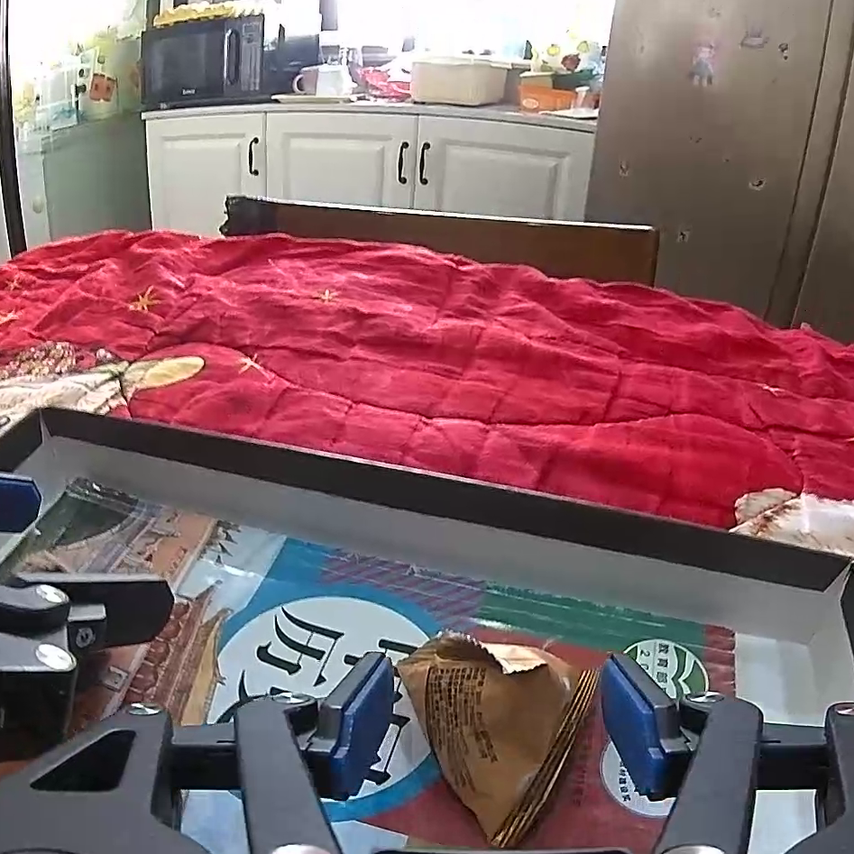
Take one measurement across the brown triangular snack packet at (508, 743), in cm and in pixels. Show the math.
True span ≈ 4.3 cm
Opposite edges: (410, 697), (561, 768)
Span in the image = √((561 − 410)² + (768 − 697)²) = 167 px
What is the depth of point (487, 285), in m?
0.450
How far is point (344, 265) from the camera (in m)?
0.464
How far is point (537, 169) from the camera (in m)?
1.507
